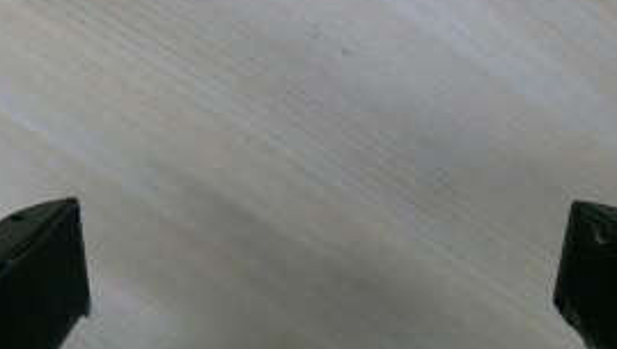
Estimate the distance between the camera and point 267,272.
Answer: 13.5 cm.
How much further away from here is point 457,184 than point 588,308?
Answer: 5.6 cm.
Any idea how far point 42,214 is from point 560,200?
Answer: 13.4 cm.
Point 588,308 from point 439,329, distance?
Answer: 5.9 cm.
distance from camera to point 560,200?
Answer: 14.7 cm.
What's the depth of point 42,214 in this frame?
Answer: 7.9 cm.
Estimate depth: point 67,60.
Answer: 13.0 cm.
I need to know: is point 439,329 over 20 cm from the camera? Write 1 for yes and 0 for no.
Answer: 0
